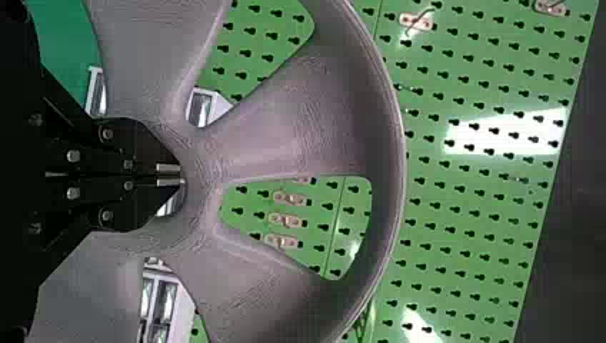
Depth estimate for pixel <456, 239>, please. approximately 0.725m
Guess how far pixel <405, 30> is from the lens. approximately 0.689m
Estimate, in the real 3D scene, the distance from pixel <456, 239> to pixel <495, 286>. approximately 0.154m
